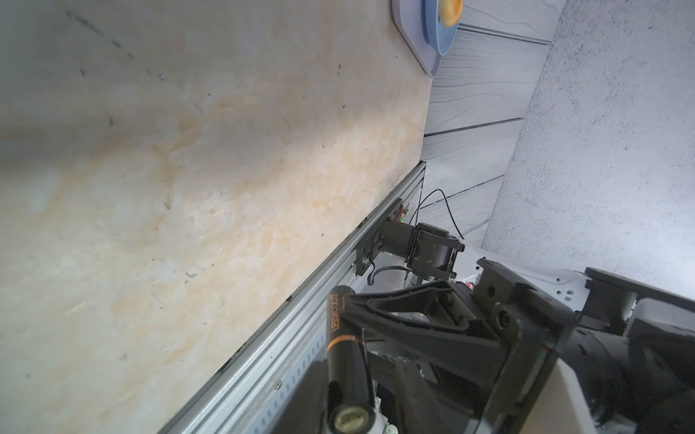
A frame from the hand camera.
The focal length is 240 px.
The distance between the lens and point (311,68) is 21 cm.
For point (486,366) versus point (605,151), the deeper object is point (605,151).
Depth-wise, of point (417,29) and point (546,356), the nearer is point (546,356).
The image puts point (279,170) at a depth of 21 cm.
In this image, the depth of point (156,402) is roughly 17 cm.
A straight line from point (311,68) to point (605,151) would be 69 cm long.
